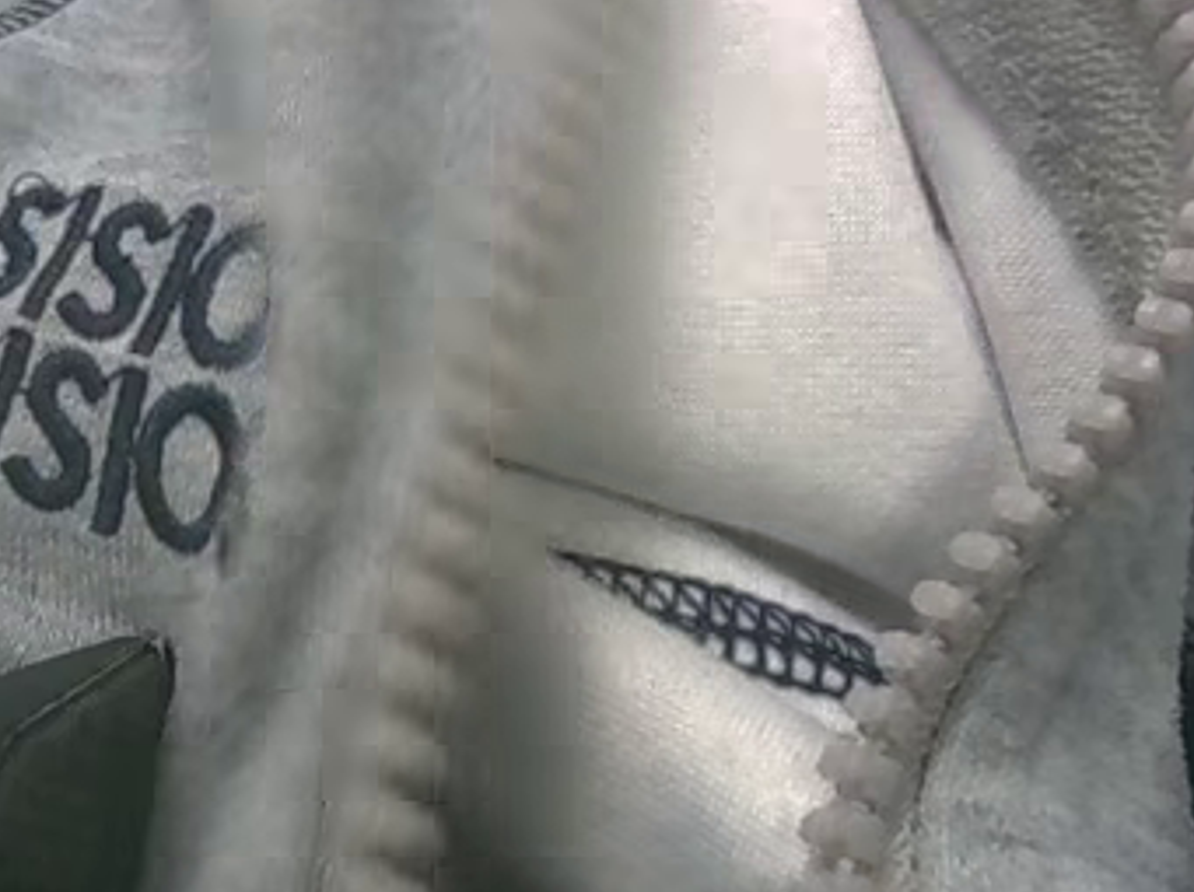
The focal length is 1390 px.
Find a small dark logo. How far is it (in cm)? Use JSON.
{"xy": [113, 358], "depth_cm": 9.9}
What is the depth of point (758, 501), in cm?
8.5
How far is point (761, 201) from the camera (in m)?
0.09
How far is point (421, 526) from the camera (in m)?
0.08
